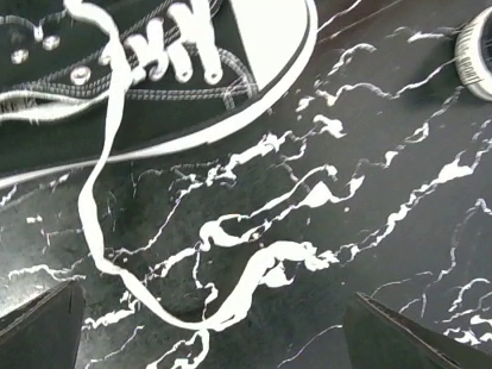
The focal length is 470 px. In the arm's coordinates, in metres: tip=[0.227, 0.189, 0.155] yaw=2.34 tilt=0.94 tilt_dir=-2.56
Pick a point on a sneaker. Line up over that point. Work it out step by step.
Sneaker: pixel (215, 43)
Going straight down, the gripper lands at: (156, 284)
Offset right in the image: about 0.027 m
Offset up in the image: about 0.133 m
Image right, in the arm's axes = (cos(yaw), sin(yaw)) = (cos(2.34), sin(2.34)) = (-0.696, 0.718)
Image up, in the arm's axes = (-sin(yaw), cos(yaw)) = (-0.718, -0.696)
Move = offset right * image right + offset up * image up = 0.027 * (-0.696, 0.718) + 0.133 * (-0.718, -0.696) = (-0.114, -0.073) m
Goal = tip + move = (0.227, 0.189) + (-0.114, -0.073) = (0.113, 0.116) m
Length of the move = sqrt((-0.114)^2 + (-0.073)^2) = 0.135 m
Lined up before moving (within 0.02 m)? 0.135 >= 0.02, so no
